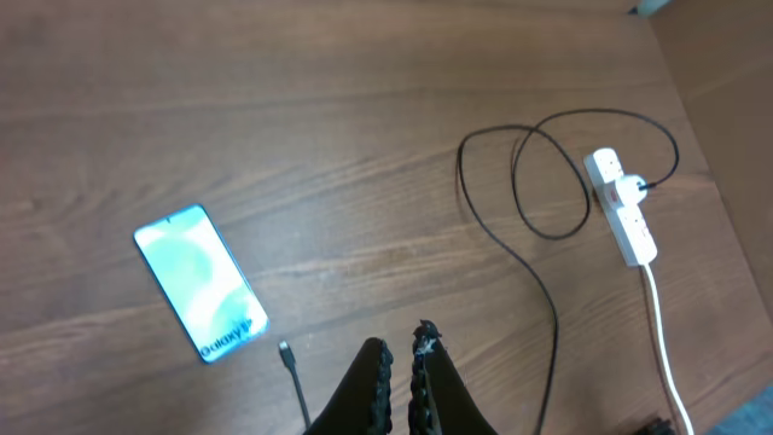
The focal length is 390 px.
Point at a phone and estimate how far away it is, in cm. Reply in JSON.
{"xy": [199, 277], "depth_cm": 41.2}
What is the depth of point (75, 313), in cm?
37.3
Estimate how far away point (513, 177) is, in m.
0.622
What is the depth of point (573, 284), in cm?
61.6
